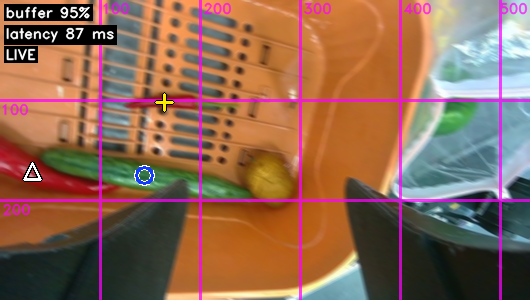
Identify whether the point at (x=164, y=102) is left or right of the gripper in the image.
left

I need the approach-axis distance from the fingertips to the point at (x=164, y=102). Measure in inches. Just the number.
5.7

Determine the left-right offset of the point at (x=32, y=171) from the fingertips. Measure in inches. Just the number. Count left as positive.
8.9

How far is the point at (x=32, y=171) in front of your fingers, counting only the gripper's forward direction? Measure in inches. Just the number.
2.7

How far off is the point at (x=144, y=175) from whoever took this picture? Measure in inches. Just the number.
11.1

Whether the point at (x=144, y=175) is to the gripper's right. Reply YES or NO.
NO

